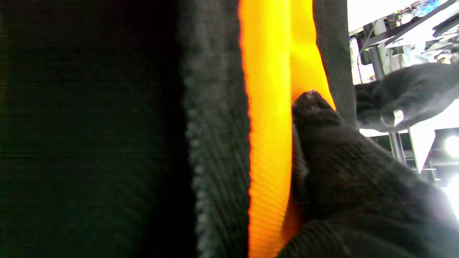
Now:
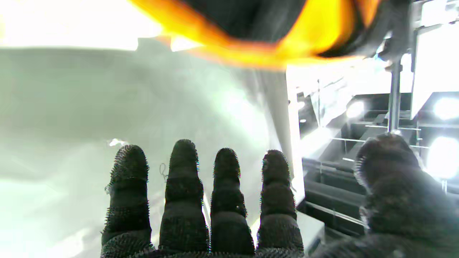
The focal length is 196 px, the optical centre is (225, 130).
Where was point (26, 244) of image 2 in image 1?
out of view
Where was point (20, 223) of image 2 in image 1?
out of view
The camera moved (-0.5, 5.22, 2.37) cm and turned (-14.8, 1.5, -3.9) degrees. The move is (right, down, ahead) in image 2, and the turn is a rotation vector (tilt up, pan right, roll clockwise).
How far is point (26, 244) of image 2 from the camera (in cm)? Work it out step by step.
Same point in image 1: out of view, so can't triangulate
Depth by eye ≈ 38.3 cm
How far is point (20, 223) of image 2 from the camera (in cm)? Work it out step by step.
Same point in image 1: out of view, so can't triangulate
Depth by eye ≈ 37.5 cm
